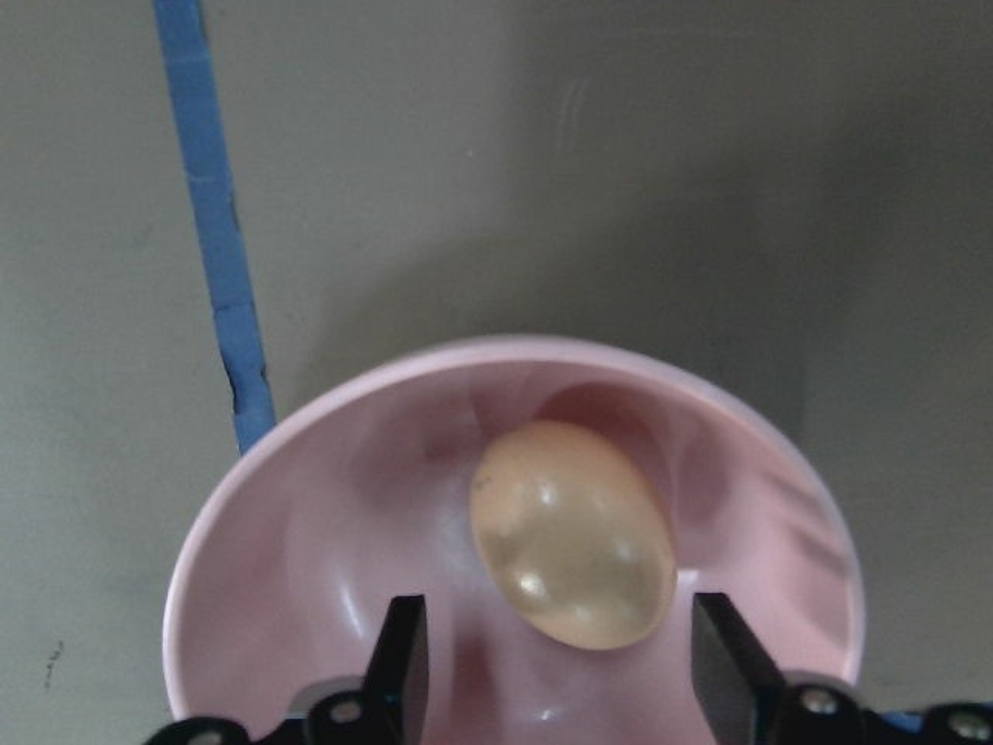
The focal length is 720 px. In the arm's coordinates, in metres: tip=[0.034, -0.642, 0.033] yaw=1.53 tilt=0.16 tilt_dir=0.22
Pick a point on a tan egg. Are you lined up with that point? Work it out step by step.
Tan egg: at (570, 526)
Going straight down, the gripper lands at: (556, 630)
Offset right in the picture ≈ 0.003 m
Offset up in the picture ≈ 0.026 m
Picture right, in the arm's axes = (cos(yaw), sin(yaw)) = (cos(1.53), sin(1.53)) = (0.041, 0.999)
Picture up, in the arm's axes = (-sin(yaw), cos(yaw)) = (-0.999, 0.041)
Move = offset right × picture right + offset up × picture up = 0.003 × (0.041, 0.999) + 0.026 × (-0.999, 0.041) = (-0.026, 0.004) m
Goal = tip + move = (0.034, -0.642) + (-0.026, 0.004) = (0.008, -0.638) m
Length of the move = √((-0.026)² + 0.004²) = 0.026 m
Lined up (within 0.02 m)? 0.026 ≥ 0.02, so no
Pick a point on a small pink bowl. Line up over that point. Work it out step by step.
Small pink bowl: at (343, 512)
Going straight down, the gripper lands at: (556, 630)
Offset right in the picture ≈ -0.048 m
Offset up in the picture ≈ 0.023 m
Picture right, in the arm's axes = (cos(yaw), sin(yaw)) = (cos(1.53), sin(1.53)) = (0.041, 0.999)
Picture up, in the arm's axes = (-sin(yaw), cos(yaw)) = (-0.999, 0.041)
Move = offset right × picture right + offset up × picture up = -0.048 × (0.041, 0.999) + 0.023 × (-0.999, 0.041) = (-0.025, -0.047) m
Goal = tip + move = (0.034, -0.642) + (-0.025, -0.047) = (0.009, -0.689) m
Length of the move = √((-0.025)² + (-0.047)²) = 0.053 m
Lined up before the move (within 0.02 m)? 0.053 ≥ 0.02, so no
